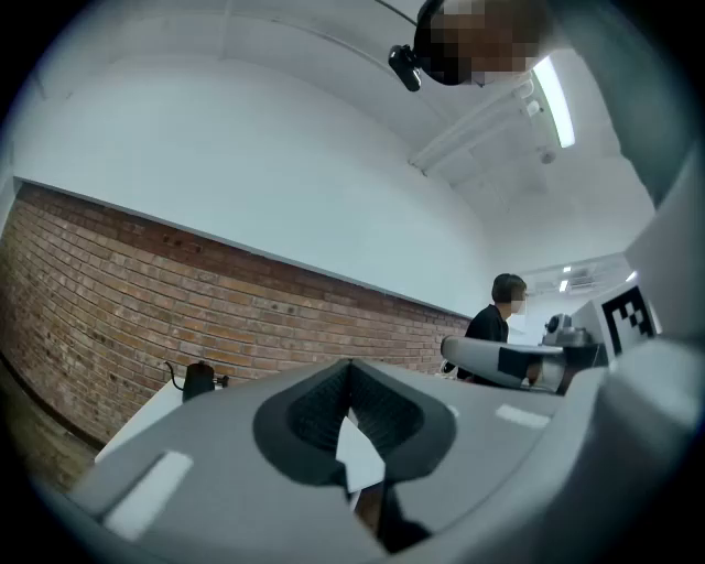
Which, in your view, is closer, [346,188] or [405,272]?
[346,188]

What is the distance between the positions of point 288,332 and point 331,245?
1.629 ft

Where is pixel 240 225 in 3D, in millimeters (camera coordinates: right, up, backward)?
(-478, 241, -625)

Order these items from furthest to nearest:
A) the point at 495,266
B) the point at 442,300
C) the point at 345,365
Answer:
the point at 495,266
the point at 442,300
the point at 345,365

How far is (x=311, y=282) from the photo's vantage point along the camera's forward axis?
0.903 m

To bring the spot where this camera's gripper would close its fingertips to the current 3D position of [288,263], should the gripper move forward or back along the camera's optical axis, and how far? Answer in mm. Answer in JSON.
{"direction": "forward", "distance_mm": 686}

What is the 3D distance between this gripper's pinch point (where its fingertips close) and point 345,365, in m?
0.015

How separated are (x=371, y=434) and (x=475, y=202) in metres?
3.013

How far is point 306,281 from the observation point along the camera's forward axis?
893 mm

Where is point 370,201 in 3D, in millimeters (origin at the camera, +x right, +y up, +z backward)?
(127, 525, -1027)

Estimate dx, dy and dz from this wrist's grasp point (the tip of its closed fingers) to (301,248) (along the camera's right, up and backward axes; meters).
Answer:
(-0.242, 0.206, -0.646)

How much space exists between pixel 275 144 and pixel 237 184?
35.5cm

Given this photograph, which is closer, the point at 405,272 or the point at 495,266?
the point at 405,272

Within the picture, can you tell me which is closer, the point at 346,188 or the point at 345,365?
the point at 345,365

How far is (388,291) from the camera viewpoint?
101.4 centimetres

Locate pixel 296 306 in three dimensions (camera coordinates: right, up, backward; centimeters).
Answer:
(-28.4, -13.5, -84.4)

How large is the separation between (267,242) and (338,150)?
2.710 feet

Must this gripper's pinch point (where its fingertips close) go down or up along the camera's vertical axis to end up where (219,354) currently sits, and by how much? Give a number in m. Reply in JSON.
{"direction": "down", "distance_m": 0.285}

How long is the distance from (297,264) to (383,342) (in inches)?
29.99

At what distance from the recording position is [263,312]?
0.757m

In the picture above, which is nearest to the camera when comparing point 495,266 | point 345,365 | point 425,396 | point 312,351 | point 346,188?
point 425,396

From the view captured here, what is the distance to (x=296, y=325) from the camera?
0.828m

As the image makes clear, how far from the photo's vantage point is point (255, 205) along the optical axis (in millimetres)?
665

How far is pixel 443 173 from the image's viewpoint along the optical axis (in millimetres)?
1755

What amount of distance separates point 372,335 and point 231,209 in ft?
3.440

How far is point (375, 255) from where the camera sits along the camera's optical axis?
97.7 cm

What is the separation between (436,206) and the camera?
150.6cm
